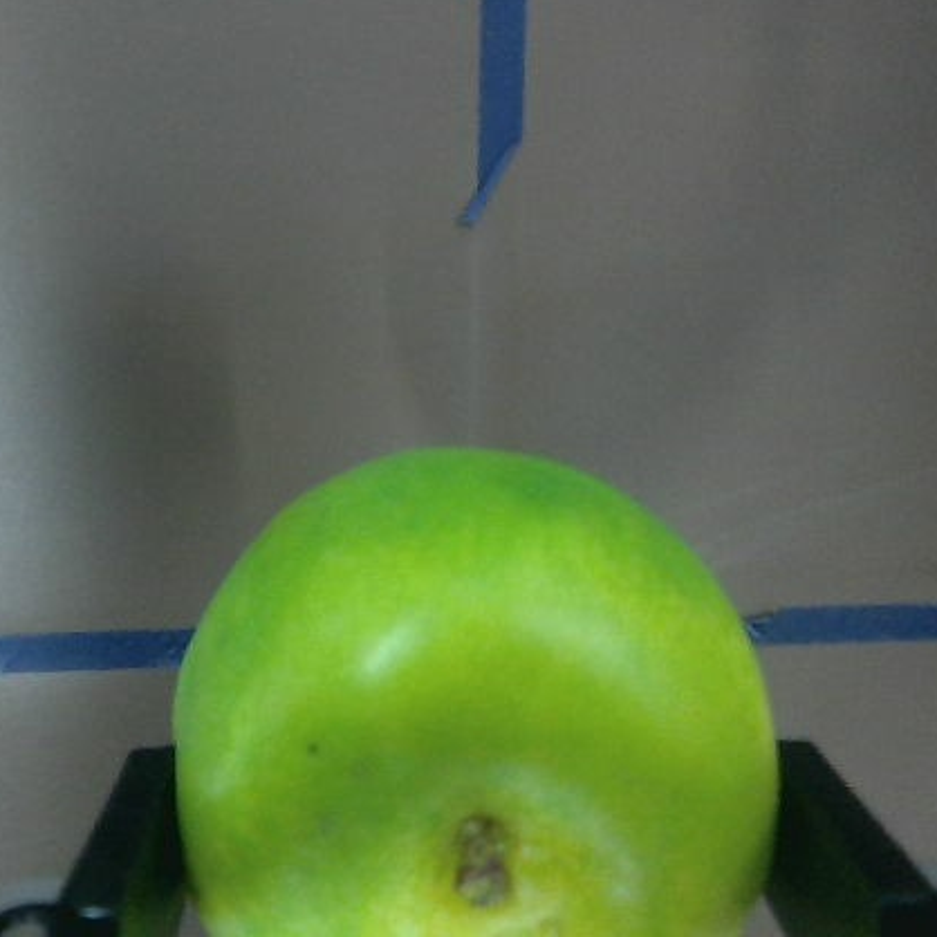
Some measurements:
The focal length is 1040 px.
For this image, determine the depth of the lime green apple. Report lengths in centimetres. Return JSON.
=> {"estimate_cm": 13.0}
Compute the up-down displacement of the lime green apple from the gripper's pointing axis in the tool frame. Report lengths in centimetres. Return JSON. Positive means down.
=> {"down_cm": -2.4}
